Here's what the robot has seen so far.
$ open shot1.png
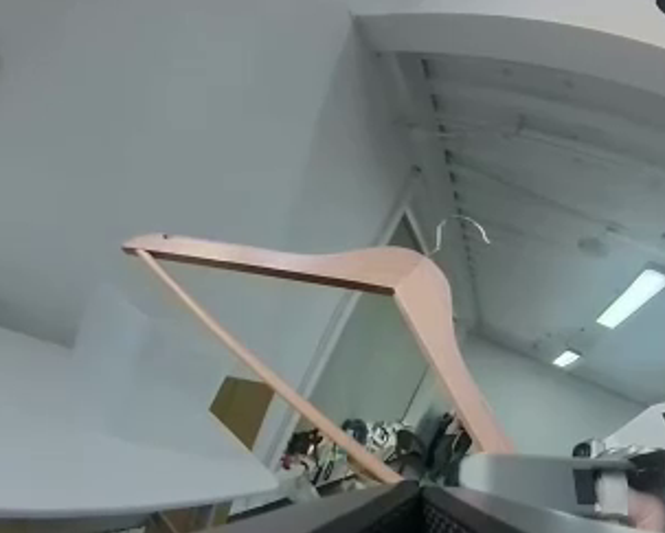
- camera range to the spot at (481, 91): 179 centimetres.
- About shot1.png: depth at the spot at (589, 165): 168 centimetres.
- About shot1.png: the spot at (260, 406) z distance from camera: 176 centimetres.
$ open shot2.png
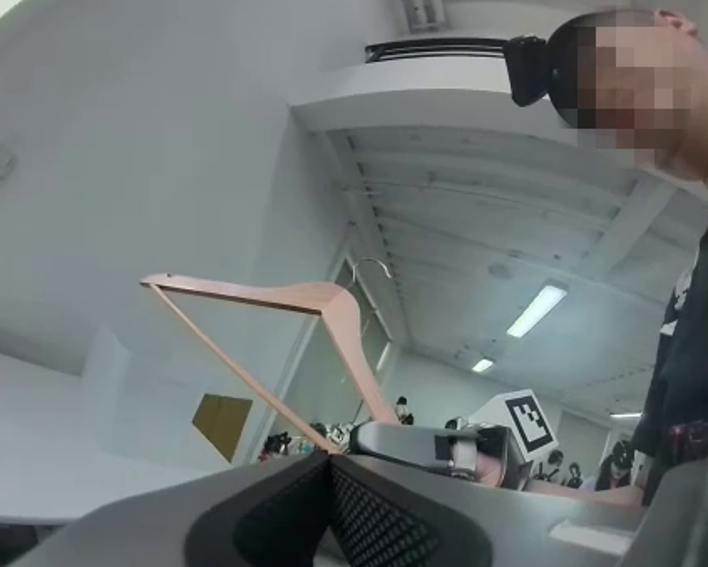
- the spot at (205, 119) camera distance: 98 centimetres.
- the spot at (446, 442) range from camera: 17 centimetres.
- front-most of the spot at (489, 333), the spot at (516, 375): The spot at (489, 333).
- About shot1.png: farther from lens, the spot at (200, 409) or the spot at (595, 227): The spot at (595, 227).
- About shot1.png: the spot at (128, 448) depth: 55 centimetres.
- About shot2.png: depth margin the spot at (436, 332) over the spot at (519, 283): 241 centimetres.
